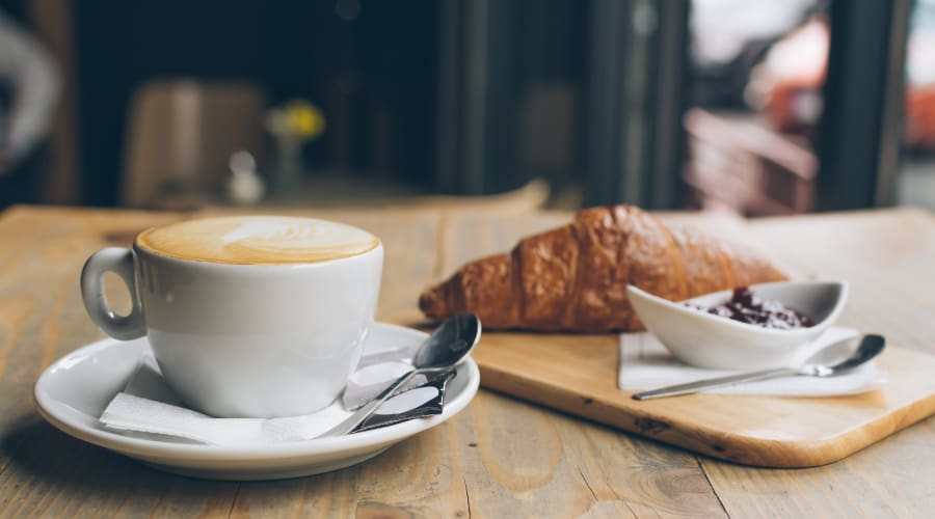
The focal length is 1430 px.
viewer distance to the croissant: 66 cm
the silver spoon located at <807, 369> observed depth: 58 cm
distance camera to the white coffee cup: 49 cm
